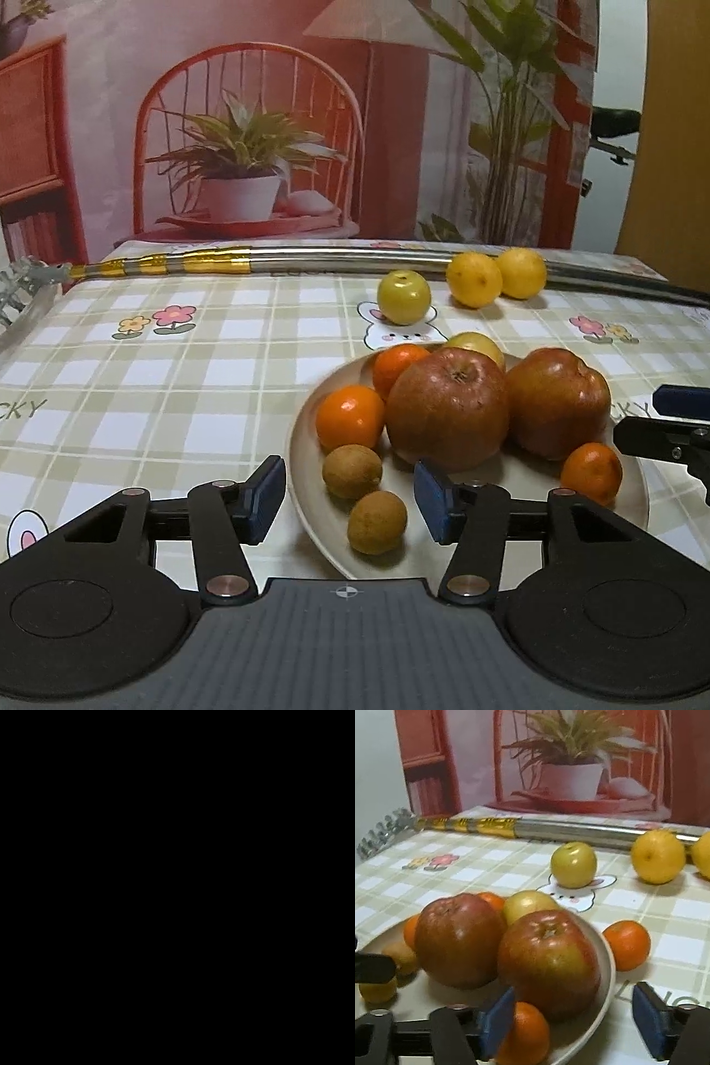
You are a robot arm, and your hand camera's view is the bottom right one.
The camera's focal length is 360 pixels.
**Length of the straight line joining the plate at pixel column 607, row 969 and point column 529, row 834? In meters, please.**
0.331 meters.

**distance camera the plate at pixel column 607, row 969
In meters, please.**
0.213 meters.

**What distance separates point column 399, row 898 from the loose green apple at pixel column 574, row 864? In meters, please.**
0.206 meters.

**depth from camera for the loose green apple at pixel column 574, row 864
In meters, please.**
0.352 meters.

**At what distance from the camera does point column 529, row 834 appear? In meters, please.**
0.515 meters.

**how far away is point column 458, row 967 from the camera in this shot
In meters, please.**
0.223 meters.

